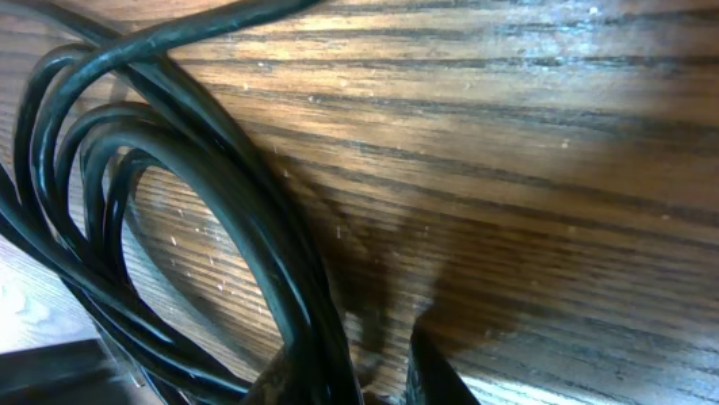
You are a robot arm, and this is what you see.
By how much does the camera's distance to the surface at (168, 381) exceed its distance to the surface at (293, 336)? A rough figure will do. 5 cm
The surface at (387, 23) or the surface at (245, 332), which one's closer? The surface at (387, 23)
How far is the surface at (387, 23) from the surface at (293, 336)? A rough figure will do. 6 cm
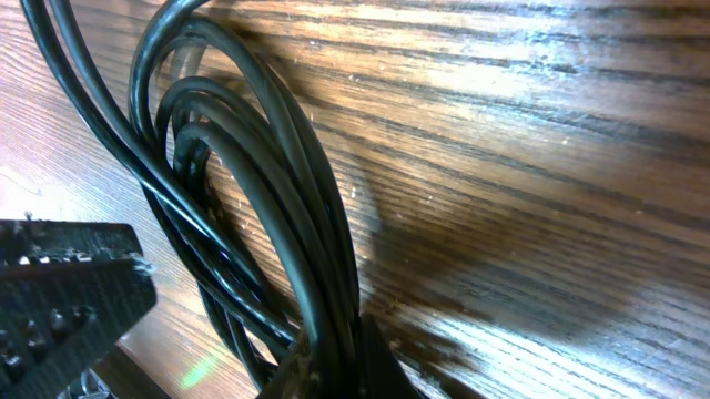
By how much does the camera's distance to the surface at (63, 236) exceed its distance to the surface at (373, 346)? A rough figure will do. 4 cm
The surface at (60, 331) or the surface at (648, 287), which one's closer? The surface at (648, 287)
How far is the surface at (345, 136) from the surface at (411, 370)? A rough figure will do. 8 cm
